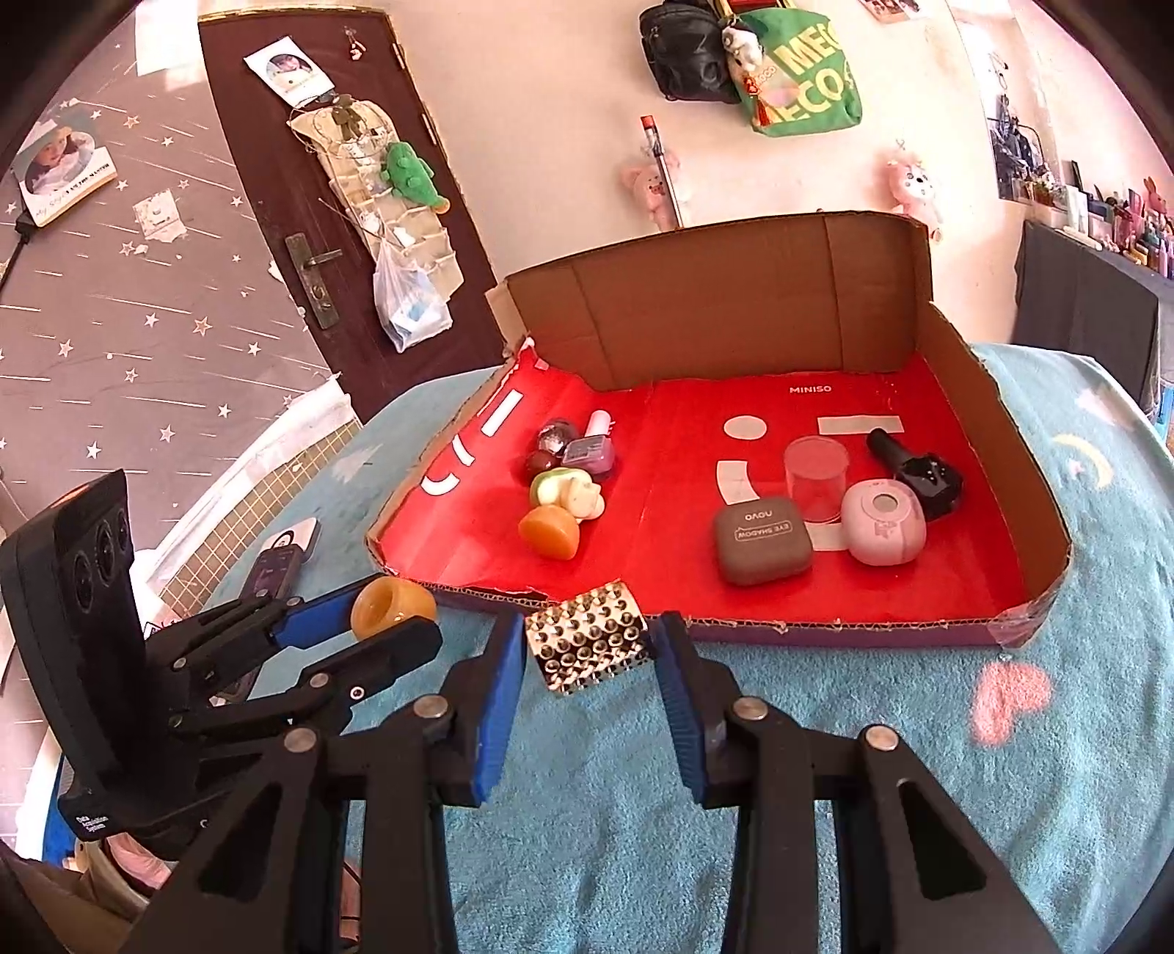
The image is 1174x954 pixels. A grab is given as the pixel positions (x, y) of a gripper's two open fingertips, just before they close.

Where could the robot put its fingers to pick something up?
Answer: [[514, 553], [622, 499]]

